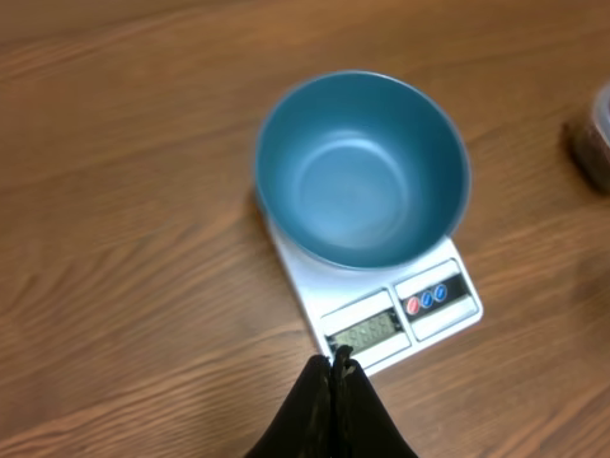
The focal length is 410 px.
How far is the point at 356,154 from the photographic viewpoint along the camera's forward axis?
1.243 ft

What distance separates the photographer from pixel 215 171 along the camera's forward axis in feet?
1.36

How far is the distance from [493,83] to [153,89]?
383 mm

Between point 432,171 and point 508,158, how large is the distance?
14.9cm

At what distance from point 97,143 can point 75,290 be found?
0.14 m

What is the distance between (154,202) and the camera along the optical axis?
39.9 centimetres

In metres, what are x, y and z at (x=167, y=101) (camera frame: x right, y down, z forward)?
(-0.140, -0.131, 0.436)

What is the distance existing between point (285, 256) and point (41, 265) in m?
0.21

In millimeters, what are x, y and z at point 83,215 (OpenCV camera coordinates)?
(-201, -12, 391)

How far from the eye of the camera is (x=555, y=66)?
0.49m

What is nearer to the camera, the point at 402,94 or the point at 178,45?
the point at 402,94

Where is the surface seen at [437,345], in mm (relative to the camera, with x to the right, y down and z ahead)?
(122, 107, 370)

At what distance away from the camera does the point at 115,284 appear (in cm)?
37.3

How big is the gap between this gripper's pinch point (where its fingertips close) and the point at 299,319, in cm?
28.1

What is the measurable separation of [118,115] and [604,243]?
0.52 metres

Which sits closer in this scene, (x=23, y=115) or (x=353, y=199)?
(x=353, y=199)

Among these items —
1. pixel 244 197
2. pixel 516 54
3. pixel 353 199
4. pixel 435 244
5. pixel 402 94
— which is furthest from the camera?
pixel 516 54

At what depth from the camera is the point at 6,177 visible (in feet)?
1.31

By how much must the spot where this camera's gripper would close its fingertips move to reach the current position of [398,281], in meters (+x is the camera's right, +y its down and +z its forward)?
(0.077, 0.013, 0.270)

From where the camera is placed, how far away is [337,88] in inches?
13.41

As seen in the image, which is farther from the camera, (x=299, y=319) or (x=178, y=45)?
(x=178, y=45)

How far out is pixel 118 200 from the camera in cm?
39.8

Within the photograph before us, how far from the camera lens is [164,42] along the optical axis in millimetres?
460

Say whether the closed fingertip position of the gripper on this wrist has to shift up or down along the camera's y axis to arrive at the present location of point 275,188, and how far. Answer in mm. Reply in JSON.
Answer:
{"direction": "up", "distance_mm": 66}

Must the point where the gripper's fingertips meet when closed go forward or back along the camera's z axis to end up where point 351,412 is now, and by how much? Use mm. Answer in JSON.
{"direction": "back", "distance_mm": 29}

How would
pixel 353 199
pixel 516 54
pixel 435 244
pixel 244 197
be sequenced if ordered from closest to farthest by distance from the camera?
pixel 435 244, pixel 353 199, pixel 244 197, pixel 516 54

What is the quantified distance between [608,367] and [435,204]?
0.24m
